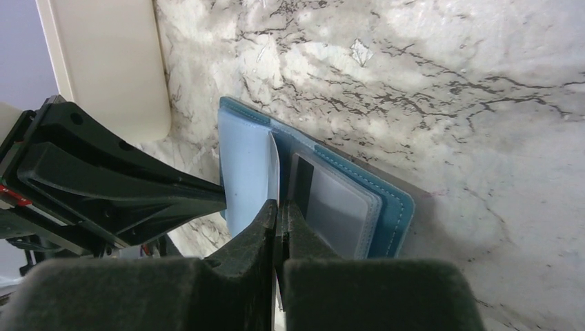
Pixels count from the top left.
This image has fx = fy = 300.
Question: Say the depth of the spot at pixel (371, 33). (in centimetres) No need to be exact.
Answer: Maybe 12 centimetres.

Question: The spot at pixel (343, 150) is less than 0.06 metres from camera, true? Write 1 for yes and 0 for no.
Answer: 0

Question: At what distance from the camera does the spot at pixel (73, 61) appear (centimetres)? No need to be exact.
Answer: 24 centimetres.

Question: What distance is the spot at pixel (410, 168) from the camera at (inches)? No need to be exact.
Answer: Roughly 5 inches from the viewpoint.

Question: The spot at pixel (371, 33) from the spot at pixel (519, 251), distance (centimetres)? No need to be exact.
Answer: Just about 10 centimetres.

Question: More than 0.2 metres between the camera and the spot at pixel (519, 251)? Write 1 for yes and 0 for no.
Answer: 0

